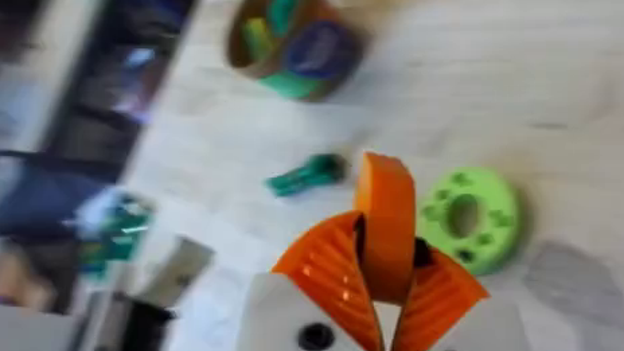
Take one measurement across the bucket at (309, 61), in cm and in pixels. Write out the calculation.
Real span ≈ 11.6 cm
Edge pixels: (253, 78), (329, 3)
Span in the image = √((329 − 253)² + (78 − 3)²) = 107 px
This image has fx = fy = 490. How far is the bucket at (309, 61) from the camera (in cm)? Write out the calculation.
Distance = focal length × real span / span in the image = 490 × 11.6 / 107 = 53.1 cm
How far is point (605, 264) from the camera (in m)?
0.328
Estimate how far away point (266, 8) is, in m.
0.612
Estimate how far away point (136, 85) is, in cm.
211.0
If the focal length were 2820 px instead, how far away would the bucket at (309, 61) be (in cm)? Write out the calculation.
Distance = focal length × real span / span in the image = 2820 × 11.6 / 107 = 305.7 cm
